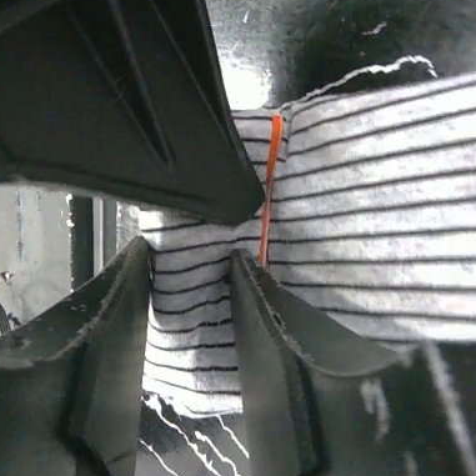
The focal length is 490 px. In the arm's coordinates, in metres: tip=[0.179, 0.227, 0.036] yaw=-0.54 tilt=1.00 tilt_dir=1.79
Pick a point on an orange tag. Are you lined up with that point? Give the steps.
Orange tag: at (269, 185)
Spot straight below the gripper: (185, 260)
Offset right in the image: about 0.013 m
Offset up in the image: about 0.022 m
Image right, in the arm's axes = (cos(yaw), sin(yaw)) = (cos(-0.54), sin(-0.54)) = (0.858, -0.514)
Image up, in the arm's axes = (-sin(yaw), cos(yaw)) = (0.514, 0.858)
Move = offset right * image right + offset up * image up = 0.013 * (0.858, -0.514) + 0.022 * (0.514, 0.858) = (0.022, 0.012) m
New position = tip + move = (0.179, 0.227) + (0.022, 0.012) = (0.201, 0.239) m
Length of the move = sqrt(0.022^2 + 0.012^2) = 0.025 m
Lined up (within 0.02 m)? 0.025 >= 0.02, so no
